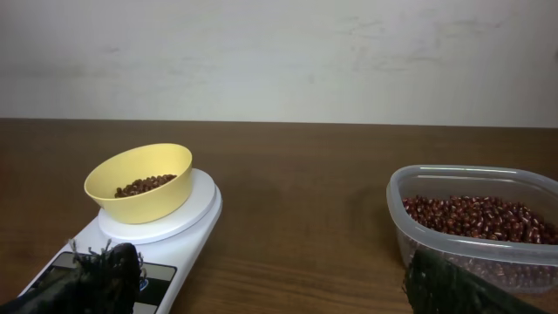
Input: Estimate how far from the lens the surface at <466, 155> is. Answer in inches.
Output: Its depth is about 18.2 in.
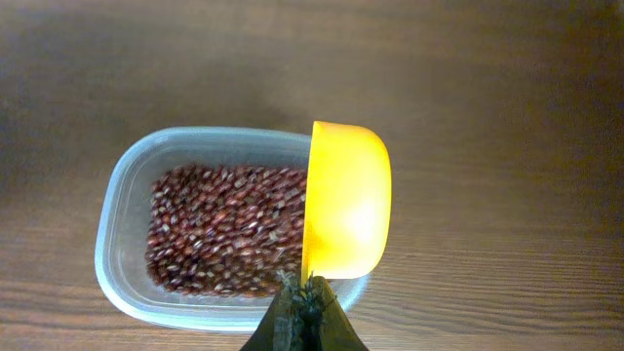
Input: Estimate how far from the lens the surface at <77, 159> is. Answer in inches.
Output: Its depth is about 10.2 in.
